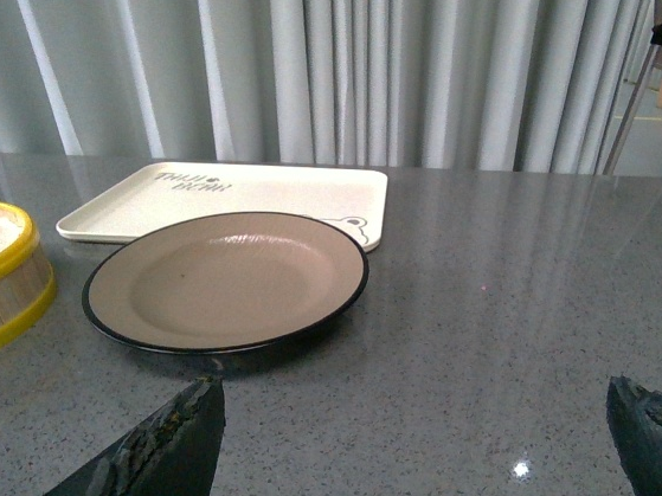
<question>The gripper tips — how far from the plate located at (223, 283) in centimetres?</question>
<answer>About 34.7 cm.</answer>
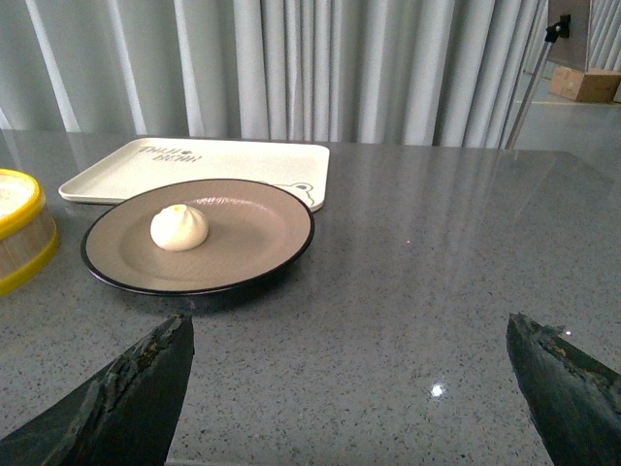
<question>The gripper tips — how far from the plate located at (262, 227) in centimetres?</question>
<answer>About 33.6 cm.</answer>
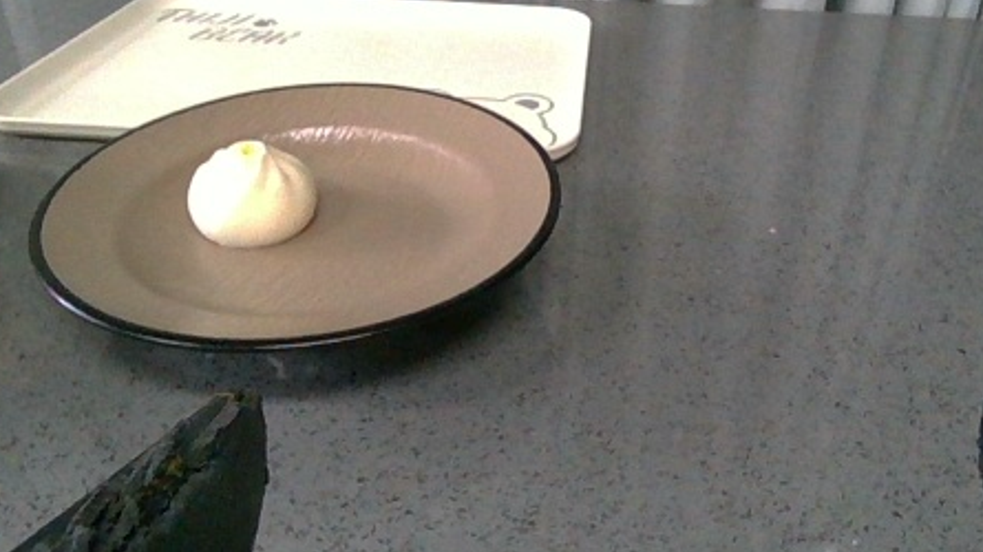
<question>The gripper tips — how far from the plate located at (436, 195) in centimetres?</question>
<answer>About 33.4 cm.</answer>
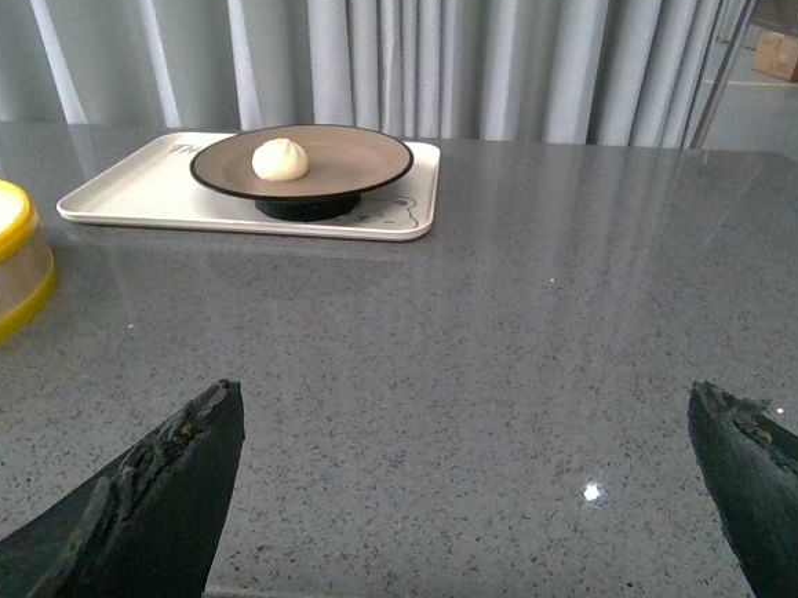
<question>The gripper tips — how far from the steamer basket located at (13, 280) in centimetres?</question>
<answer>About 39.8 cm.</answer>
